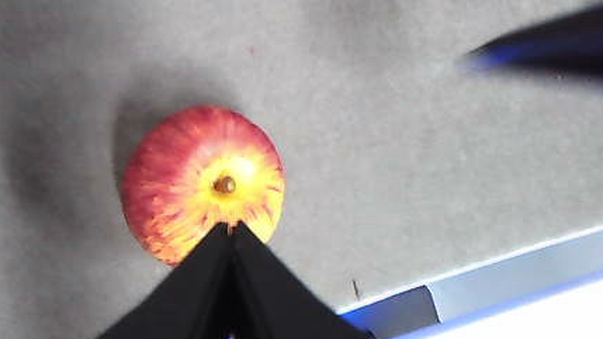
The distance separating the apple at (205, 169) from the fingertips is 17 centimetres.
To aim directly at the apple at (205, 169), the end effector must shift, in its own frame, down.
